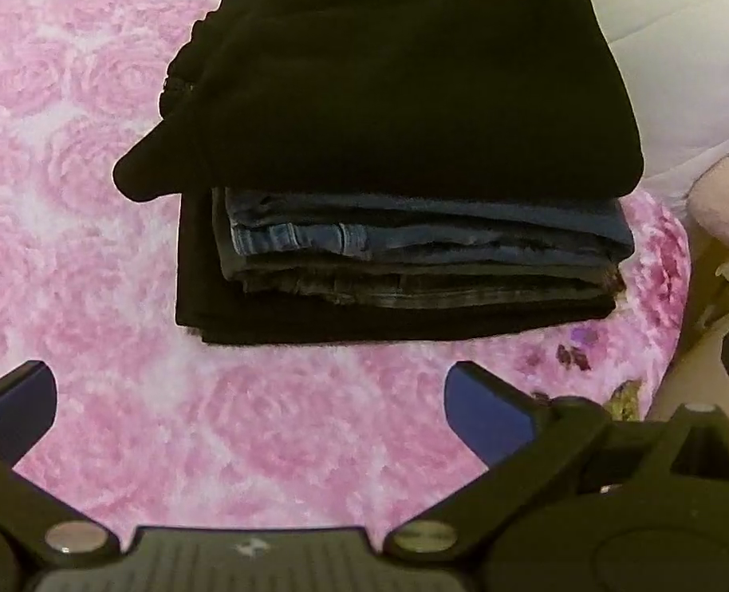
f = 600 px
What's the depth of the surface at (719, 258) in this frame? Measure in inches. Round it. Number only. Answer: 27
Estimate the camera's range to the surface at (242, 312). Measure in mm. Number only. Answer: 444
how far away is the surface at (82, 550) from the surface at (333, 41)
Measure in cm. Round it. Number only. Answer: 43
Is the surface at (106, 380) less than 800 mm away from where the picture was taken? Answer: Yes
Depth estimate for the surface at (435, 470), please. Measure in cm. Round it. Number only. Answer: 44
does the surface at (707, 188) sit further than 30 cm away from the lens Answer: Yes
